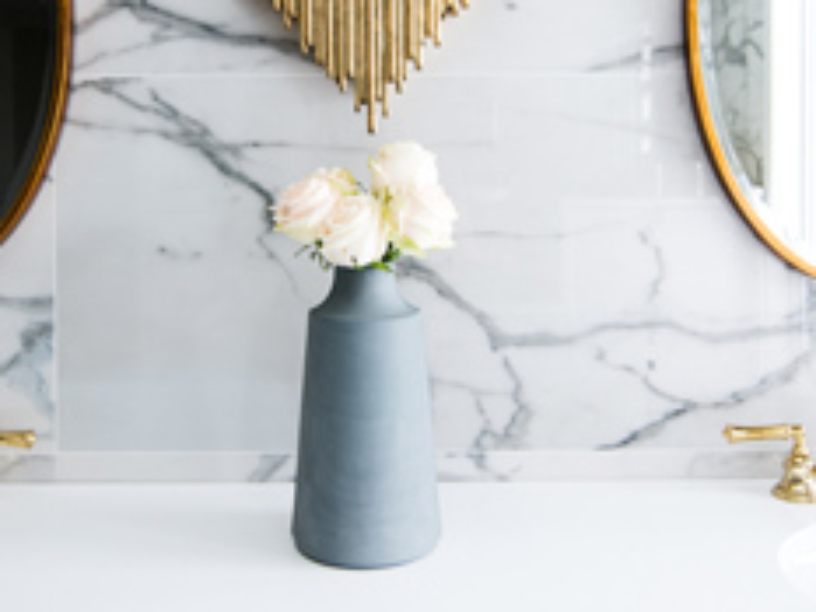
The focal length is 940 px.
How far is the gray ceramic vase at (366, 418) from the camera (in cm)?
95.9
